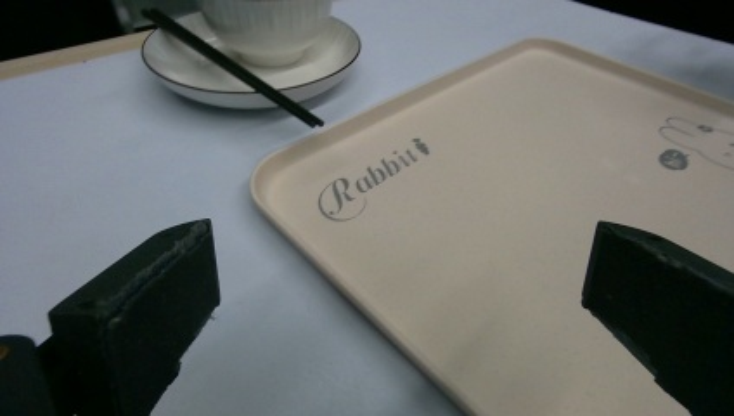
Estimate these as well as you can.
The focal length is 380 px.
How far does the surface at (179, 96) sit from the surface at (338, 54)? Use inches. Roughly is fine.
6in.
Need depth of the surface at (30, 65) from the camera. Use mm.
331mm.
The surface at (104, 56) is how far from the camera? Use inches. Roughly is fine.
14in.
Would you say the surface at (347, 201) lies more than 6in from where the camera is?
Yep.
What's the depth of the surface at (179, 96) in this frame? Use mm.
312mm.
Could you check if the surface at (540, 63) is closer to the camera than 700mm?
Yep.
